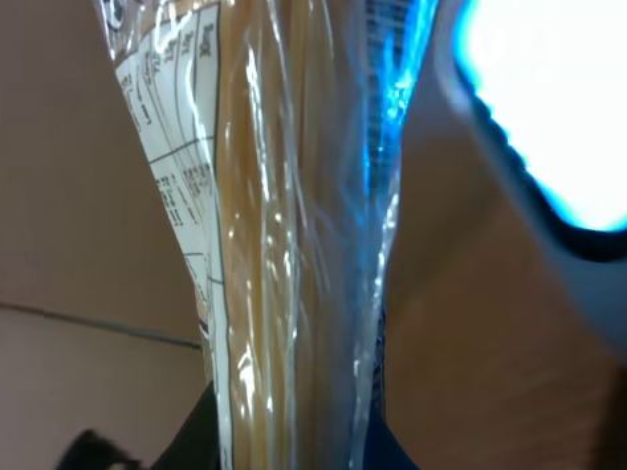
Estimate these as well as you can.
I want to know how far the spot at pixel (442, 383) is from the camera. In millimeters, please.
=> 319 mm
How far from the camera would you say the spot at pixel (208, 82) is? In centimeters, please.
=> 6.2 cm
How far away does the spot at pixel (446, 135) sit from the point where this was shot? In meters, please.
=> 0.246 m
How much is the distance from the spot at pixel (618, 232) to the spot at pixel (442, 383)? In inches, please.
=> 10.0 in
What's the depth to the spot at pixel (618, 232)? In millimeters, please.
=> 91 mm
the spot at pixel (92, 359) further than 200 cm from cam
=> nope
